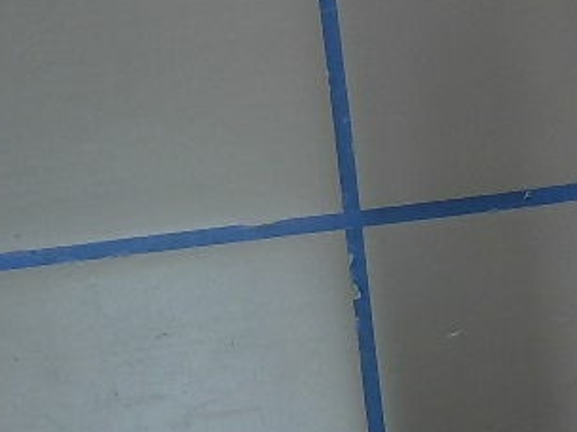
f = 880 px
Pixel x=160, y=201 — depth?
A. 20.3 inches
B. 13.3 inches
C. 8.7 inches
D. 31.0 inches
A
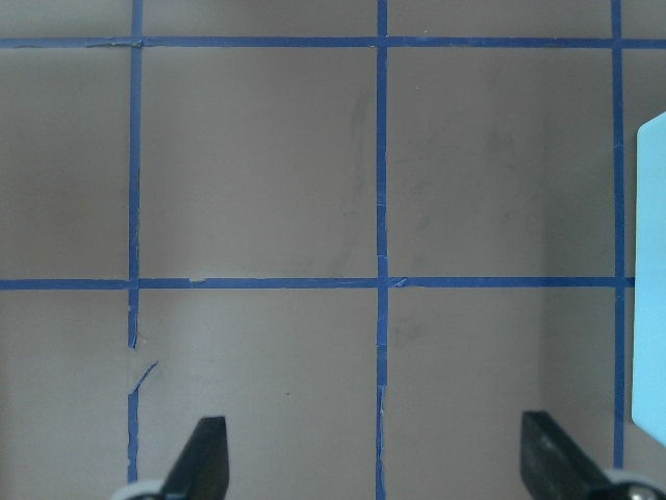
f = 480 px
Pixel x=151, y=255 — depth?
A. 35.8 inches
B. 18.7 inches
B
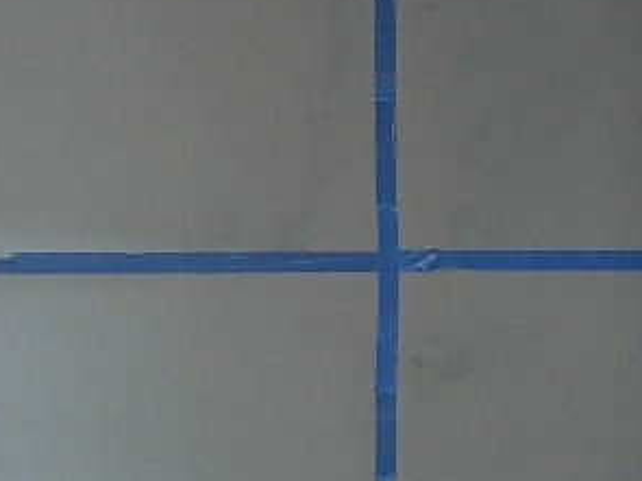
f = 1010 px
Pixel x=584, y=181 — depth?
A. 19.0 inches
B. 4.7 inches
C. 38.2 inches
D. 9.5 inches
A
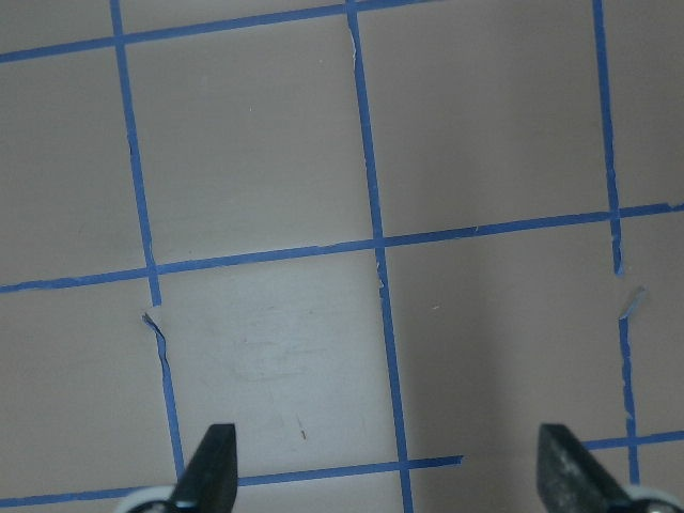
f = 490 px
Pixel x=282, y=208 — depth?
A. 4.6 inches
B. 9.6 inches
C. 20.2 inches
C
